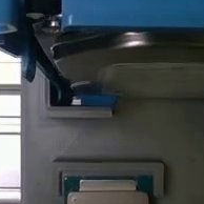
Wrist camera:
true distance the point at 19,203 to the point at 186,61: 16 centimeters.
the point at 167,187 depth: 22 centimeters.
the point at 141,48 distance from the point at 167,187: 16 centimeters.
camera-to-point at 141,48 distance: 8 centimeters.
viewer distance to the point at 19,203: 23 centimeters.
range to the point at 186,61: 10 centimeters.
